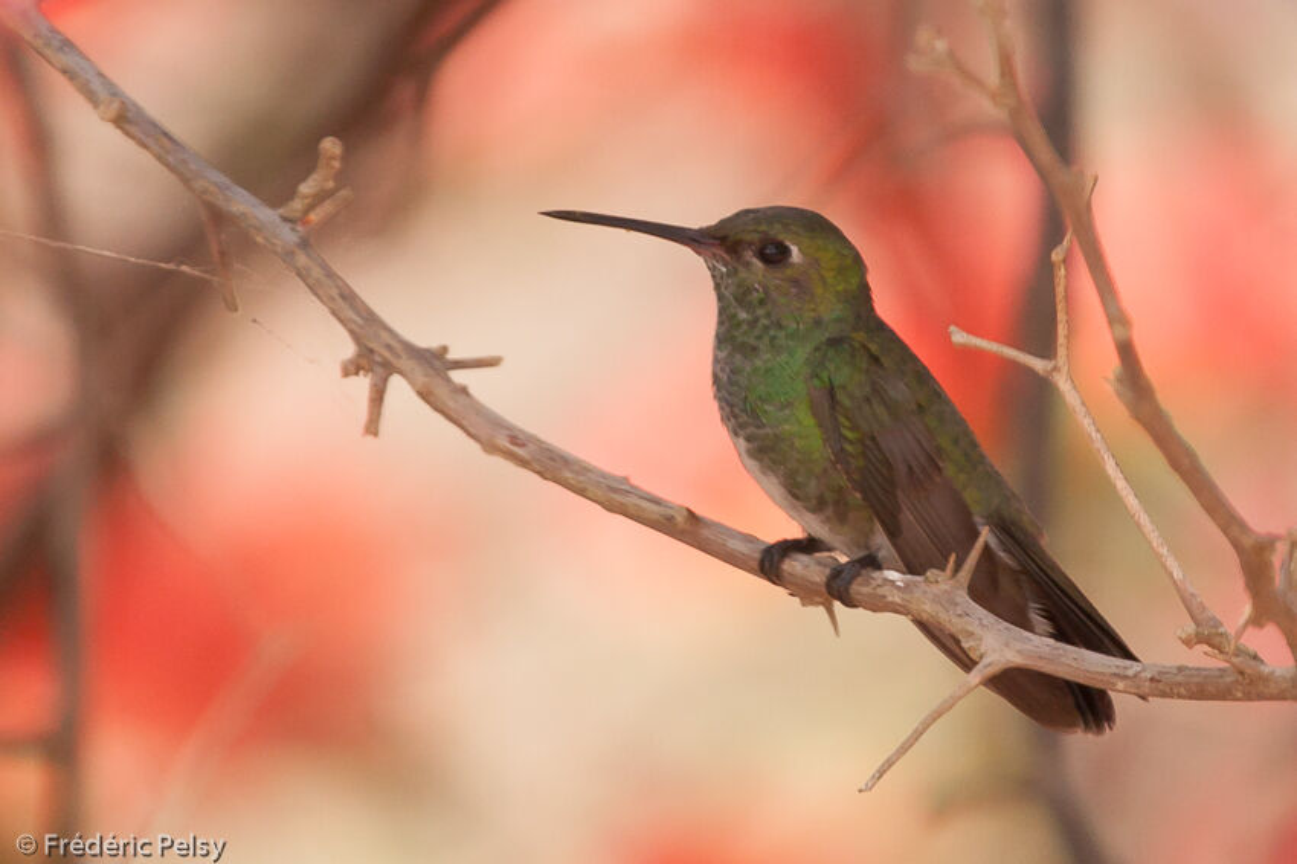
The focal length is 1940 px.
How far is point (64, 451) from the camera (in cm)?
29.7
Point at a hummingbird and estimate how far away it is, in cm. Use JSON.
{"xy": [873, 444], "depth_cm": 24.6}
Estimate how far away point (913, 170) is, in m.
0.304
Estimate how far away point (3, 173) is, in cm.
29.6
